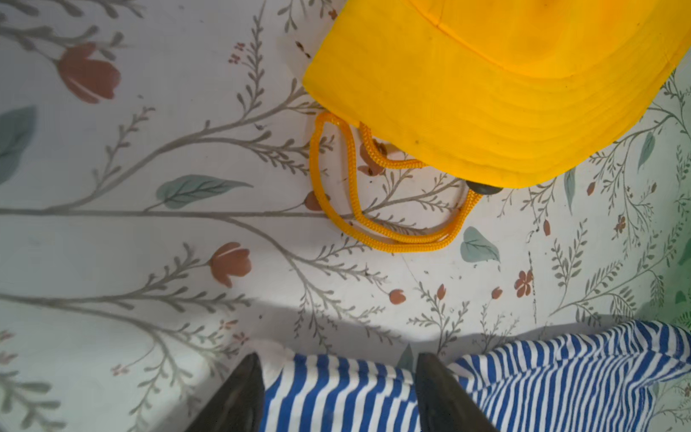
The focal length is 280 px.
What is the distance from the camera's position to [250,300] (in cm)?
11.3

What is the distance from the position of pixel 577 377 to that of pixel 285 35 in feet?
0.853

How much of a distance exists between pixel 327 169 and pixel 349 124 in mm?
20

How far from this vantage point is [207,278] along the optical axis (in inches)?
4.21

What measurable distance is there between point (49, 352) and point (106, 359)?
0.016m

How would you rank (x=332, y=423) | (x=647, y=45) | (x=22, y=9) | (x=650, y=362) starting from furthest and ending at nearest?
(x=650, y=362)
(x=647, y=45)
(x=332, y=423)
(x=22, y=9)

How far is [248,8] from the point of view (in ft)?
0.336

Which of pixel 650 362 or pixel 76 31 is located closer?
pixel 76 31

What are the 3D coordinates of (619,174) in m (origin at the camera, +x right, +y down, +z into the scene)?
(0.183, -0.026, 0.186)

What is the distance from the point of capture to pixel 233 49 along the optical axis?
0.102 m

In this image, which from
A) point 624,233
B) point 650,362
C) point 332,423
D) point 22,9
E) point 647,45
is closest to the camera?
point 22,9

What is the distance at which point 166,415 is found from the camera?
0.107m

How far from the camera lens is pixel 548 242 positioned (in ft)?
0.558

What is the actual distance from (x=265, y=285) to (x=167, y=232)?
0.039m

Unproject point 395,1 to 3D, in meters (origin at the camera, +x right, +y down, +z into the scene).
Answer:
(0.019, -0.078, 0.107)

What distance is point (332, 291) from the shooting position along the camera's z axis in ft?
0.407

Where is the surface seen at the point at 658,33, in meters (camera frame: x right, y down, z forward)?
(0.186, -0.101, 0.163)

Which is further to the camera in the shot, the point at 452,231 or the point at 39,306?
the point at 452,231

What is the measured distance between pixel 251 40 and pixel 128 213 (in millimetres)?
71

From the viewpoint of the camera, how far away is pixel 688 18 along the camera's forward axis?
0.565 ft

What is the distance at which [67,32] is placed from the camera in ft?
0.284

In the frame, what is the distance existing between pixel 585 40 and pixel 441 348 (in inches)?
6.33
